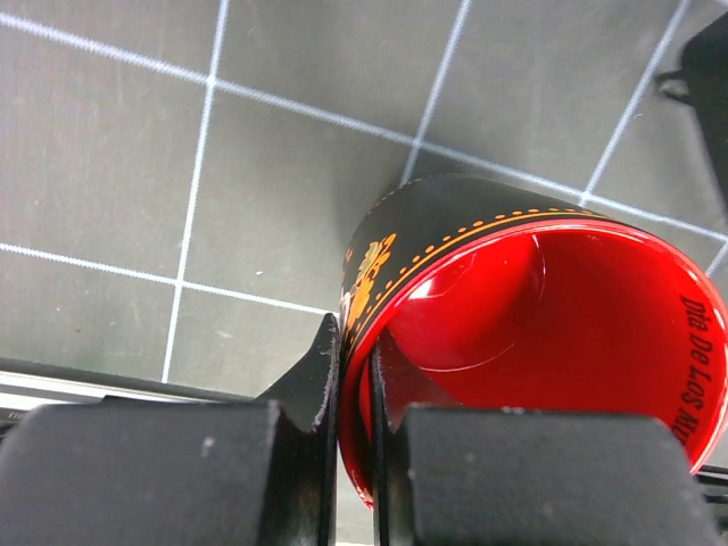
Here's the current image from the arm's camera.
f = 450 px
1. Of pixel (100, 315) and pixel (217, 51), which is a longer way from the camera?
pixel (100, 315)
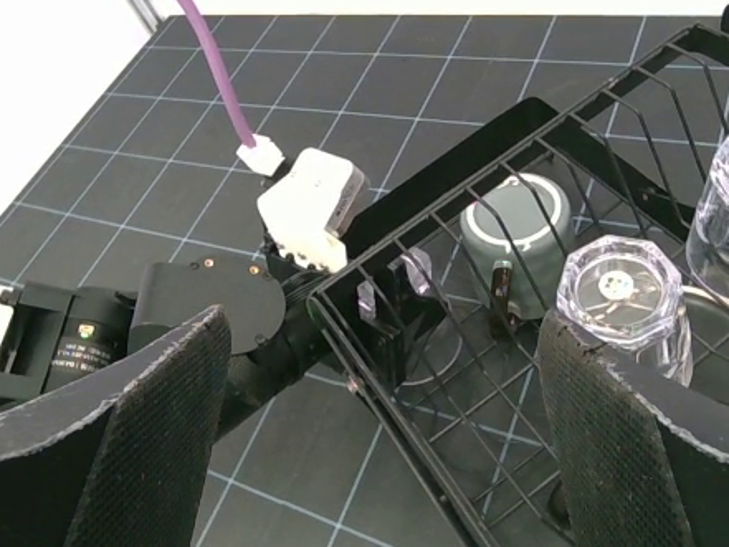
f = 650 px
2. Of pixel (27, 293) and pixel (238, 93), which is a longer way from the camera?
pixel (238, 93)
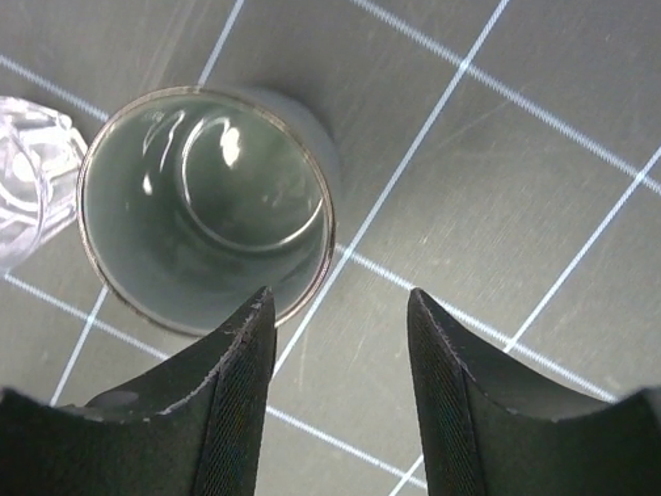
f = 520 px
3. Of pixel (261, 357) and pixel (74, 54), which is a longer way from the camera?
pixel (74, 54)
